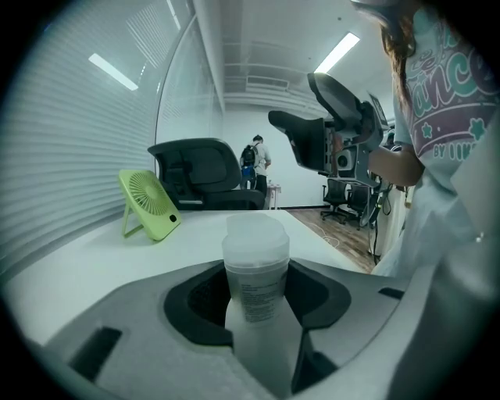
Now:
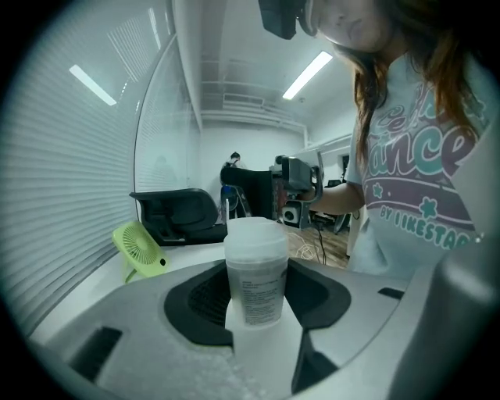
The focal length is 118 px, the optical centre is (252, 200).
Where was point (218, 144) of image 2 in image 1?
[241, 128]
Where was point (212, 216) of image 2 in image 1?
[233, 178]
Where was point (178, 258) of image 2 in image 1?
[192, 220]
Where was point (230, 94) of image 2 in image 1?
[253, 77]
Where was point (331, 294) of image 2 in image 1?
on the gripper
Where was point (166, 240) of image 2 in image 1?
[181, 201]
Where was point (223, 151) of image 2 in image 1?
[245, 134]
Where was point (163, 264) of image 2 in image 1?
[173, 220]
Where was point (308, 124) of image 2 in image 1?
hidden
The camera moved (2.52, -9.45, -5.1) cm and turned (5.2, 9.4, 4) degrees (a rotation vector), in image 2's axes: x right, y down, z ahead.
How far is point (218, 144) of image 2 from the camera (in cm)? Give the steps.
In image 1: (241, 128)
Lens distortion: too large to triangulate
Estimated depth ≈ 261.5 cm
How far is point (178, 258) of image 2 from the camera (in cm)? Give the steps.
In image 1: (192, 220)
Lens distortion: too large to triangulate
Estimated depth ≈ 32.0 cm
